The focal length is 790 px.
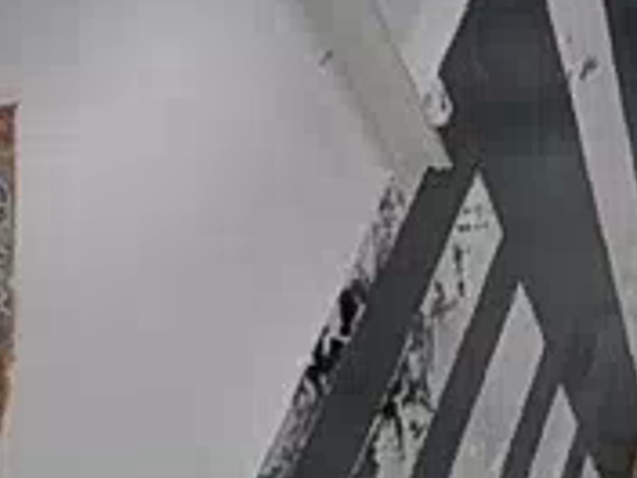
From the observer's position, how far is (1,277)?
0.31 meters

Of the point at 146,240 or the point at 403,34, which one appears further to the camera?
the point at 403,34

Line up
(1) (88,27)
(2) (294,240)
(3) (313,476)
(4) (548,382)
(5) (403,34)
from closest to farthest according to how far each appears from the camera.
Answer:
(1) (88,27), (2) (294,240), (5) (403,34), (3) (313,476), (4) (548,382)

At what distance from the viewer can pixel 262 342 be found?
541 millimetres

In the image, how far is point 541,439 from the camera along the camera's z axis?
4001 mm

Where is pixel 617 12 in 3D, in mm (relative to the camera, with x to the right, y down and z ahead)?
(1401, -1095, 4071)

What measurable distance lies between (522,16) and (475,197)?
705 millimetres

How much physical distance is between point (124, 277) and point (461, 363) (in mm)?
2681

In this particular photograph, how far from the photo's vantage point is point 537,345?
12.305ft

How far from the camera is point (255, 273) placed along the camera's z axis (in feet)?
1.71

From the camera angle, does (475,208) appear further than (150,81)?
Yes

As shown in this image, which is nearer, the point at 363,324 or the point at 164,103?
the point at 164,103

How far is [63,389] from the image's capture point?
1.282ft

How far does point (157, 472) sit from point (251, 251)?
0.15m

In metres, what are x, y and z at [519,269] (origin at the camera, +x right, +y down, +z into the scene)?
(0.780, 0.120, 3.382)

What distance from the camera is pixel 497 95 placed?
9.577 feet

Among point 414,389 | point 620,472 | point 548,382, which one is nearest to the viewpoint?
point 414,389

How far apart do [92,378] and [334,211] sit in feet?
0.81

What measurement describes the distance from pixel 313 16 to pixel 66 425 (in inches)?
12.16

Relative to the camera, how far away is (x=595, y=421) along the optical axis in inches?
192.13

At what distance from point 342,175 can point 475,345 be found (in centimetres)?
258.3

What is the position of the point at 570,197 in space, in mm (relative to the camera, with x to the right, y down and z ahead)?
(1100, -192, 3815)

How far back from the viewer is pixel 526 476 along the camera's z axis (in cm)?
389.6
